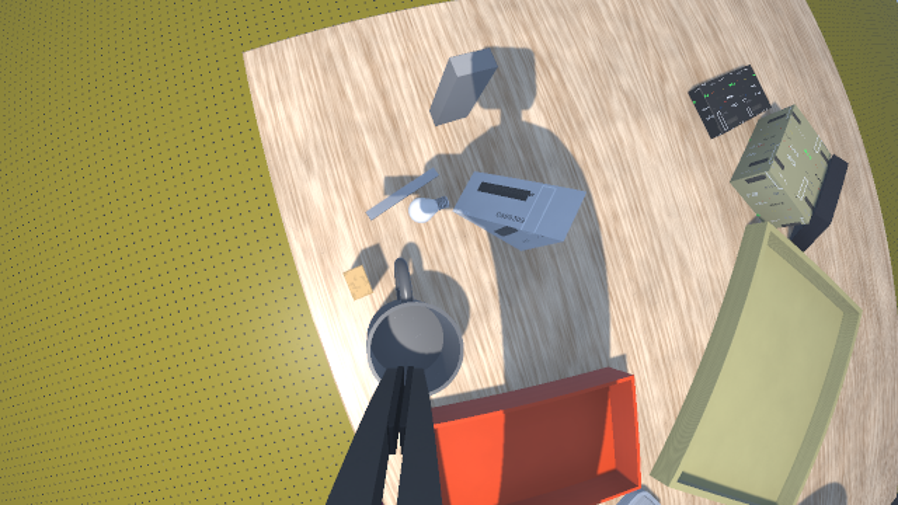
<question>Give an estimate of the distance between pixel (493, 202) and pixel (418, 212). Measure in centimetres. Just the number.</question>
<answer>7</answer>
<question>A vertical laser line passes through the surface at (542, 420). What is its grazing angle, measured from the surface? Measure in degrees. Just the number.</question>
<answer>90</answer>
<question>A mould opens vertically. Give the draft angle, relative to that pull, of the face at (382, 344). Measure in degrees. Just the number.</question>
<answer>90</answer>
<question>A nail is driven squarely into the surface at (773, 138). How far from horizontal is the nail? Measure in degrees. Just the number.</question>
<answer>1</answer>
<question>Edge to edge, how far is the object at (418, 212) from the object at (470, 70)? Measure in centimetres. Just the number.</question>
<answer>7</answer>
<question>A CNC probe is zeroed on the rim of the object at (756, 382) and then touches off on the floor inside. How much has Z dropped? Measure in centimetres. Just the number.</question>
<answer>3</answer>
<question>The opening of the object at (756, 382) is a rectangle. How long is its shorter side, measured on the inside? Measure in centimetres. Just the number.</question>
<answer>26</answer>
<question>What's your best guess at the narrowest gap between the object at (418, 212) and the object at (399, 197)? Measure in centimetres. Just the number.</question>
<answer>1</answer>
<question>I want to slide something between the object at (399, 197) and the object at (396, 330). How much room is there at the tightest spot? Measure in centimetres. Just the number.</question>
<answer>6</answer>
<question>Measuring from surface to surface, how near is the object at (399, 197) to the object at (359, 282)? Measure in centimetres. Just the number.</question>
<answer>5</answer>
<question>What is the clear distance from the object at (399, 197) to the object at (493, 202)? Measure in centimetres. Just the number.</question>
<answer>3</answer>
